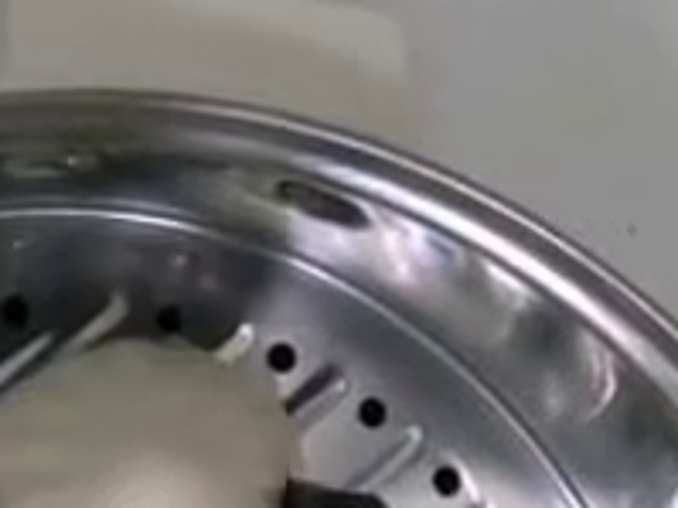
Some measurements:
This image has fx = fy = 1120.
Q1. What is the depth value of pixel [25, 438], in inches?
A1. That's 8.9 in.

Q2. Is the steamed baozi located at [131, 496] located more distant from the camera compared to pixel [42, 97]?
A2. yes

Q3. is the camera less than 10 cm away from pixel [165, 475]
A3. no

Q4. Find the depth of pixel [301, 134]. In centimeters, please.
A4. It's 20.2 cm away.

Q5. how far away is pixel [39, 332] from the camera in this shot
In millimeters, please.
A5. The camera is 237 mm from pixel [39, 332].

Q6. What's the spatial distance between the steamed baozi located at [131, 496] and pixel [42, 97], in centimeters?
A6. My estimate is 8.5 cm.

